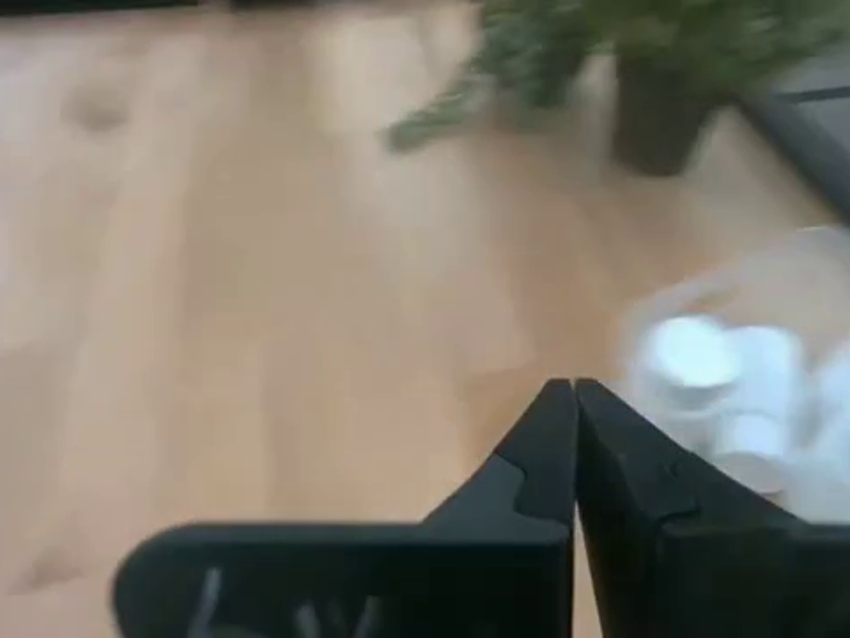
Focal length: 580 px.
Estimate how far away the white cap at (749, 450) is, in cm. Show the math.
Physical size ~ 3.3 cm
Edge pixels: (716, 438), (787, 464)
Size in pixels = sqrt((787 - 716)**2 + (464 - 438)**2) = 76 px
Depth = focal length * physical size / size in pixels = 580 * 3.3 / 76 = 25.2 cm
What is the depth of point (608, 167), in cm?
42.4
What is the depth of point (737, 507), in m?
0.06
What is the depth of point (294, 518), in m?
0.25
